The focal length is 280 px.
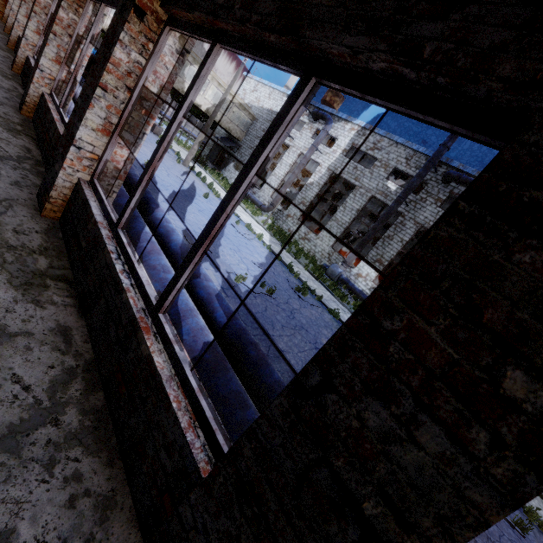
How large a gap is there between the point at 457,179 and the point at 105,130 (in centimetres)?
1980

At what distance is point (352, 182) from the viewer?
2285cm

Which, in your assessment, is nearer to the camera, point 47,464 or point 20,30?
point 47,464

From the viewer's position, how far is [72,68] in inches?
243

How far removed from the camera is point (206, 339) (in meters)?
3.56

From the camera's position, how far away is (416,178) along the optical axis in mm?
18728

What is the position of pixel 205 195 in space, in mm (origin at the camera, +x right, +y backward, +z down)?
(-4073, -17018, -4645)

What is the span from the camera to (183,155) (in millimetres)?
27449

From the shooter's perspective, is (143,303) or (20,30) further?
(20,30)

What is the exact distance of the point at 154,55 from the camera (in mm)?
3219

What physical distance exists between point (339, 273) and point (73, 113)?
18701mm

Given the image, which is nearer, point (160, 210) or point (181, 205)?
point (160, 210)

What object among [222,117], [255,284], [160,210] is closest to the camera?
[160,210]

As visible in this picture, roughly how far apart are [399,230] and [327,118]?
11.8 metres

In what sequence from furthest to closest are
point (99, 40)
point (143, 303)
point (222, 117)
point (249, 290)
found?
point (99, 40)
point (222, 117)
point (249, 290)
point (143, 303)

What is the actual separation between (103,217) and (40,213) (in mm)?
1275

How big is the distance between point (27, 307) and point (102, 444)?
144cm

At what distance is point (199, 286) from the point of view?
484cm

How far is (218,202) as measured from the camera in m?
18.6

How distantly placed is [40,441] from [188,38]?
428cm

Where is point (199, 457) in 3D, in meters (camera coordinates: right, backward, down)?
(-0.41, -1.58, 1.07)

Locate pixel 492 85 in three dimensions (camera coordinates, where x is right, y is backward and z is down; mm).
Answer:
(818, -1031, -690)

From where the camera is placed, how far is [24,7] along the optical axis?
10.8m
